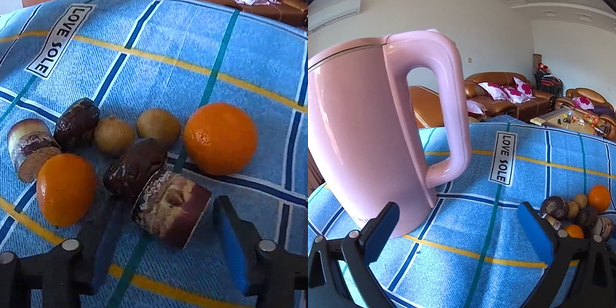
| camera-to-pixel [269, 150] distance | 0.156 meters |
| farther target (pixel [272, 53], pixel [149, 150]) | Pixel [272, 53] |
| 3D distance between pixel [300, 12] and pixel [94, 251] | 3.204 meters |
